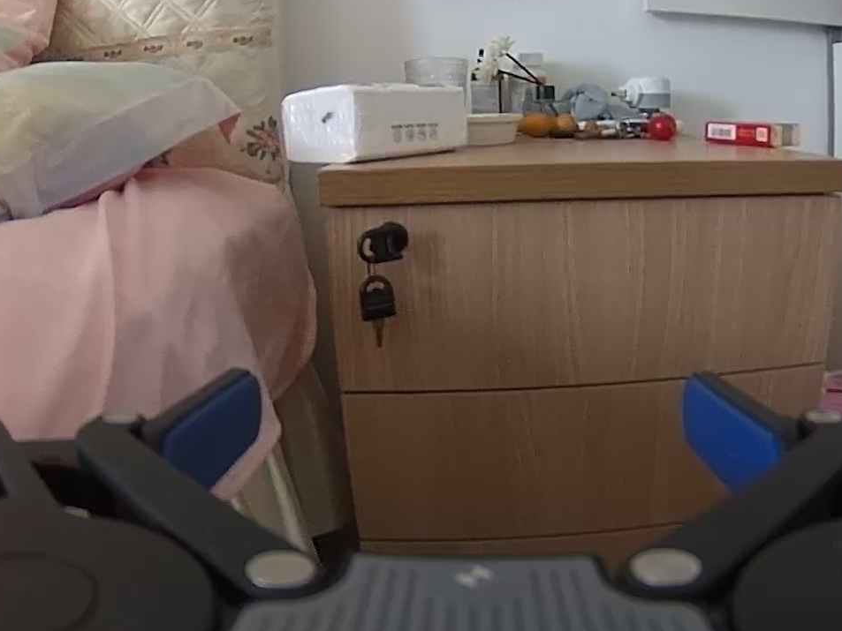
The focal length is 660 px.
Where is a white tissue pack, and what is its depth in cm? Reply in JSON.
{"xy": [375, 121], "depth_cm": 49.9}
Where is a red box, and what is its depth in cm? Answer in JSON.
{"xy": [750, 134], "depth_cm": 60.4}
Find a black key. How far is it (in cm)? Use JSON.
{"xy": [376, 296], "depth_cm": 45.3}
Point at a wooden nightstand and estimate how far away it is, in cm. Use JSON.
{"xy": [587, 291], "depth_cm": 48.0}
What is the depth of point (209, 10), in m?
0.72
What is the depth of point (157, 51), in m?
0.71
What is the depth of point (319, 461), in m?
0.67
